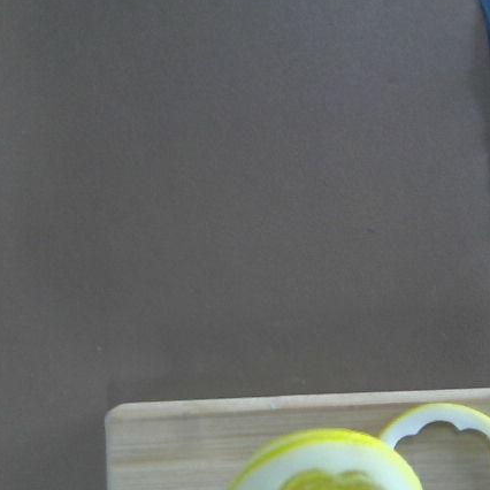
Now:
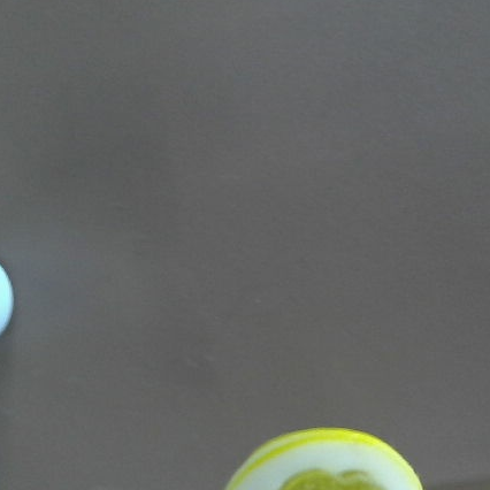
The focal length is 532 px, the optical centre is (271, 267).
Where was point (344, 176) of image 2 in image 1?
out of view
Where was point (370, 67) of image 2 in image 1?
out of view
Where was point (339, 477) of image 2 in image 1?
moved
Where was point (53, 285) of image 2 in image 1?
out of view
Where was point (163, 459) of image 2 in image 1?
out of view
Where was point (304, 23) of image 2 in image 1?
out of view
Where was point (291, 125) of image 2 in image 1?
out of view
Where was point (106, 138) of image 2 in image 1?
out of view
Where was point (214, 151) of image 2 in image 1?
out of view
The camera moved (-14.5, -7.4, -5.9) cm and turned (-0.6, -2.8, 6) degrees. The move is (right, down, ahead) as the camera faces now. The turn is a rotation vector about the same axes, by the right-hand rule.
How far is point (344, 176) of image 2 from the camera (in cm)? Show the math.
Match in image 1: out of view, so can't triangulate
Depth by eye ~ 29.6 cm
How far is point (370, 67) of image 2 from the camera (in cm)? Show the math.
Match in image 1: out of view, so can't triangulate
Depth by eye ~ 29.7 cm
